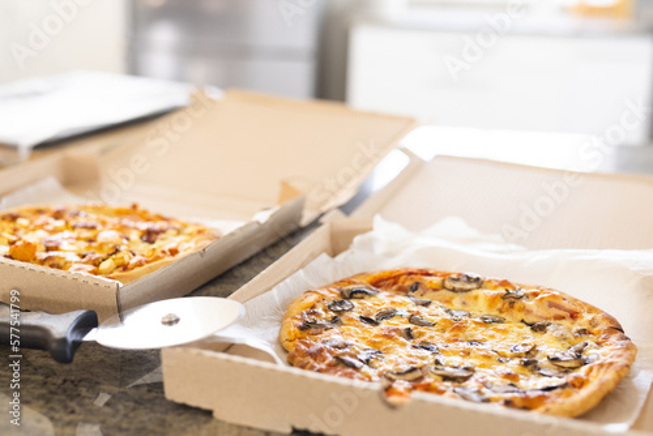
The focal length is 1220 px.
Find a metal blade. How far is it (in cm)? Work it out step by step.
Location: (167, 323)
Edges: (85, 338), (243, 308)
Apparent size = sqrt((243 - 85)**2 + (338 - 308)**2) = 161 px
Physical size ~ 11.4 cm
Distance from the camera = focal length * physical size / apparent size = 1220 * 11.4 / 161 = 86.4 cm
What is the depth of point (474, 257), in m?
1.107
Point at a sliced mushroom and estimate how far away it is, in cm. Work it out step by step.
Location: (453, 372)
Edges: (430, 370), (473, 373)
Apparent size = sqrt((473 - 430)**2 + (373 - 370)**2) = 43 px
Physical size ~ 3.1 cm
Distance from the camera = focal length * physical size / apparent size = 1220 * 3.1 / 43 = 88.0 cm
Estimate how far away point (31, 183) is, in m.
1.358
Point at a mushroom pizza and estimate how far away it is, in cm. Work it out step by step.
Location: (460, 340)
Edges: (285, 319), (632, 360)
Apparent size = sqrt((632 - 285)**2 + (360 - 319)**2) = 349 px
Physical size ~ 27.1 cm
Distance from the camera = focal length * physical size / apparent size = 1220 * 27.1 / 349 = 94.7 cm
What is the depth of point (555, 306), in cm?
98.7
